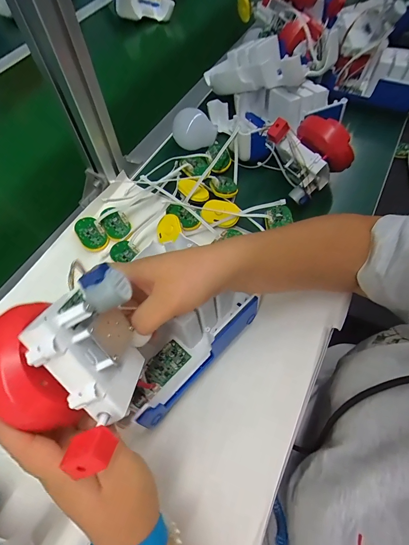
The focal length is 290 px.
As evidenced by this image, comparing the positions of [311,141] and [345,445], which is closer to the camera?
[345,445]

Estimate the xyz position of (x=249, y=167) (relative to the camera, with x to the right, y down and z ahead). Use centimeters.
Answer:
(7.2, -16.7, 46.1)

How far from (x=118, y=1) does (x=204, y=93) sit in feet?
1.279

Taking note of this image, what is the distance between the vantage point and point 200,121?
45.5 cm

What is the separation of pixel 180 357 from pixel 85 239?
20.8 centimetres

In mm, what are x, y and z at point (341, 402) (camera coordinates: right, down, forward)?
(128, 121, 271)

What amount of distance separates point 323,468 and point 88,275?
0.832ft

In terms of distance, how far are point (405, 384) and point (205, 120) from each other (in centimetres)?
42.8

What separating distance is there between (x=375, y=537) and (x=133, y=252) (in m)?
0.345

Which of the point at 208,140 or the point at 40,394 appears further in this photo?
the point at 208,140

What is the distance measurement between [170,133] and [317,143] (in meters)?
0.225

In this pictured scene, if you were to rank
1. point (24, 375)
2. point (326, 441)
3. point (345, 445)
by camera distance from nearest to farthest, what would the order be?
point (24, 375)
point (345, 445)
point (326, 441)

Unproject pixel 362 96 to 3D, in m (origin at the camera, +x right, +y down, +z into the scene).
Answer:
(0.283, -0.316, 0.521)

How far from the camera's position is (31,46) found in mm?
288

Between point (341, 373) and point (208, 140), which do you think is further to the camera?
point (208, 140)

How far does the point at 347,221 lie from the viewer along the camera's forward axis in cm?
31.7

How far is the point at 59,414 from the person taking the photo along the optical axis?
0.181 m

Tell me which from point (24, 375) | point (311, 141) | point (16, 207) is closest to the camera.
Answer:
point (24, 375)

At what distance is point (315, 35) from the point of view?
0.465m

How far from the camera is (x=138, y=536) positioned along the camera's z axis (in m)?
0.188

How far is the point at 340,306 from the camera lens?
34.4 centimetres

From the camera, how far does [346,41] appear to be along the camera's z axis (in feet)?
1.594

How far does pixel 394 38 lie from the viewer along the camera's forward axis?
0.495 meters
